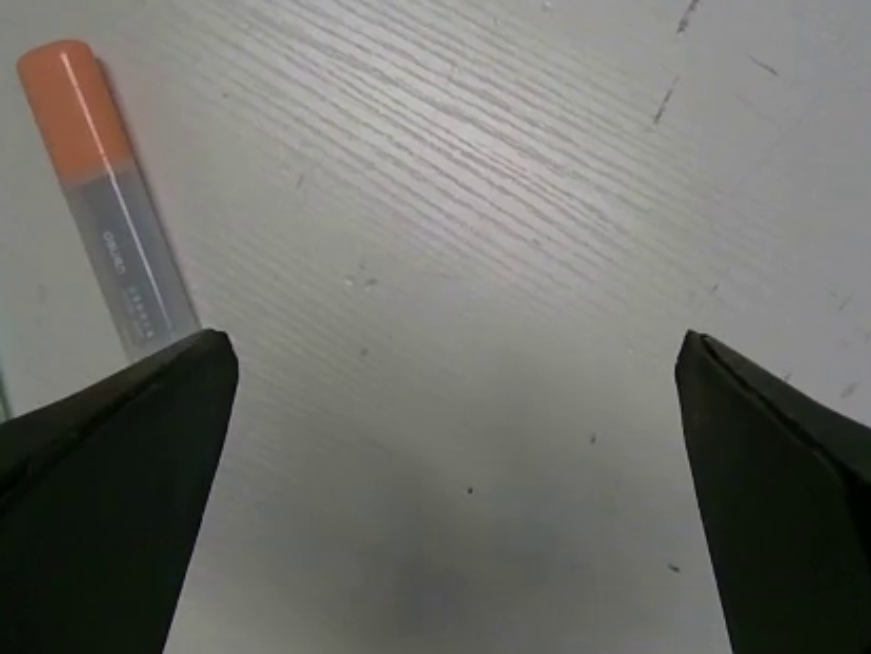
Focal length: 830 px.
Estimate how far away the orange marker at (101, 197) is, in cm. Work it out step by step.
Physical size ~ 2.6 cm
Edge pixels: (70, 210), (145, 181)
Apparent size = sqrt((145 - 70)**2 + (210 - 181)**2) = 80 px
Distance = focal length * physical size / apparent size = 830 * 2.6 / 80 = 27.0 cm
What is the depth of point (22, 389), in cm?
27.1
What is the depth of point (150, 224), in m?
0.27
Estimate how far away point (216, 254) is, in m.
0.27
